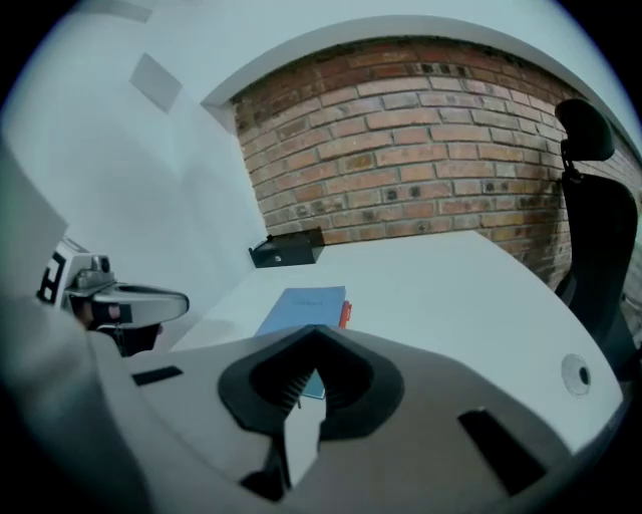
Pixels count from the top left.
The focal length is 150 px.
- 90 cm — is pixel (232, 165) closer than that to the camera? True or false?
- true
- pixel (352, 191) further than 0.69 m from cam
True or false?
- false
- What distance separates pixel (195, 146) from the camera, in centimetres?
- 34.2 cm
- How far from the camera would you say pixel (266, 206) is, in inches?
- 23.2 in
